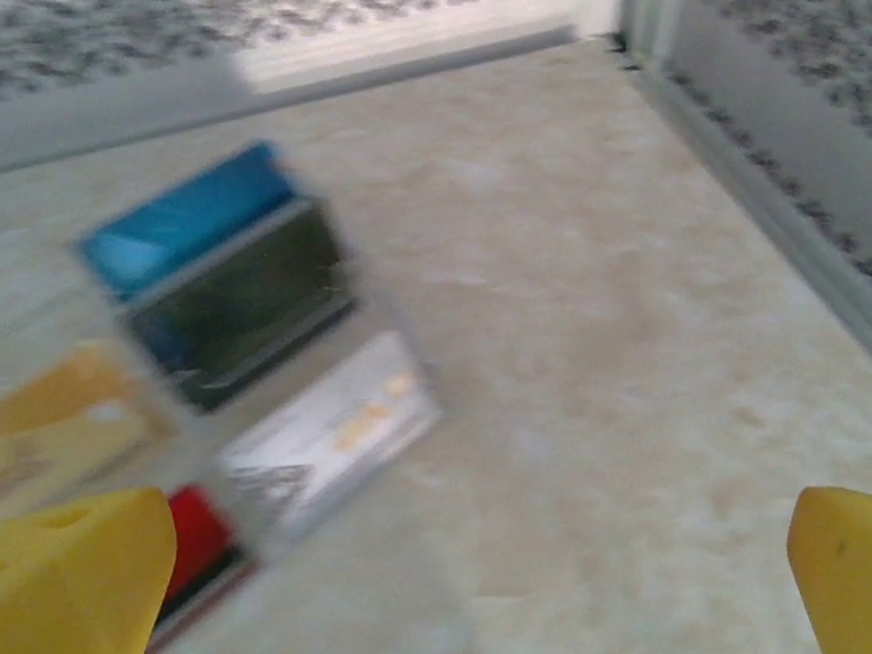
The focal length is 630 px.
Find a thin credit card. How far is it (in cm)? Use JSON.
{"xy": [138, 250], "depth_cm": 24.7}
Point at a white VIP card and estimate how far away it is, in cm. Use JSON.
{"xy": [371, 404], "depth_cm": 27.8}
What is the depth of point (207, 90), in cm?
48.9
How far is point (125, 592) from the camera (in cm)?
8.2
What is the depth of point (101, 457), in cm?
23.9
